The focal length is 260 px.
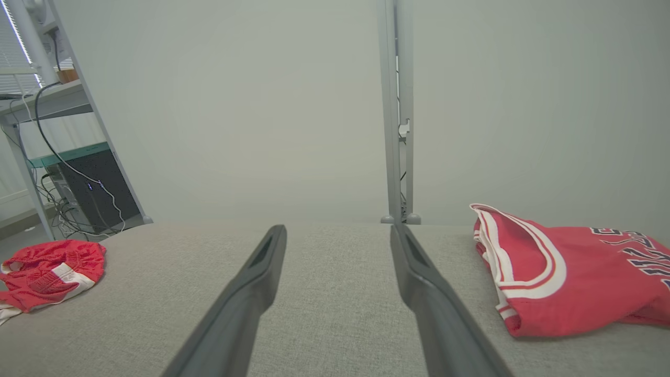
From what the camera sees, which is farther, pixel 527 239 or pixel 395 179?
pixel 395 179

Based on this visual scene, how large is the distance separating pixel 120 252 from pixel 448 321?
0.60m

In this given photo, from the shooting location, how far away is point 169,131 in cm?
85.2

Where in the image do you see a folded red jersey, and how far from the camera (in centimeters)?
(576, 272), 25.0 centimeters

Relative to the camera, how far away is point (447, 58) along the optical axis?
0.59 metres

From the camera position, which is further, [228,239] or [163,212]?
[163,212]

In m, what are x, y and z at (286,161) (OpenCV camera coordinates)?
(-0.144, -0.080, 0.783)

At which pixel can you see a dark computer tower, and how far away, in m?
[99,194], 1.242 m

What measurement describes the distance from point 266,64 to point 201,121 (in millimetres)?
290

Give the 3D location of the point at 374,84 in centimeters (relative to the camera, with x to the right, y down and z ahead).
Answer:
(9.8, -25.5, 64.3)

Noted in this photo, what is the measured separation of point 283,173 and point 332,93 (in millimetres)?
278

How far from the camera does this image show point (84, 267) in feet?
1.26

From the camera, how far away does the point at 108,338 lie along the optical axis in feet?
0.90

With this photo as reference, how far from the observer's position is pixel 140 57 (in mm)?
767

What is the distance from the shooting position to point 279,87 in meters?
0.70

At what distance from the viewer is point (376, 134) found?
689 mm

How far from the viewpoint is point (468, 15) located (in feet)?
1.78

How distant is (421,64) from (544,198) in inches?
17.53

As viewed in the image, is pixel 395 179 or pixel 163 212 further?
pixel 163 212
